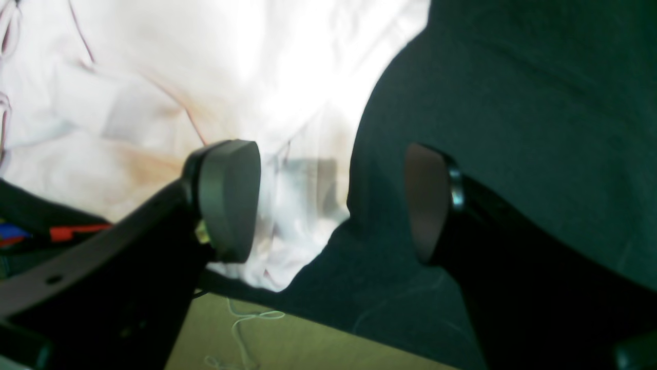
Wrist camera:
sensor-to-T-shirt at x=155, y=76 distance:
17.4cm.
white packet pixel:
White packet not found.
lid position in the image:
No lid visible.
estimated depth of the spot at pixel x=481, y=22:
16.0cm.
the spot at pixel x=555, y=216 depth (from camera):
19.2cm.
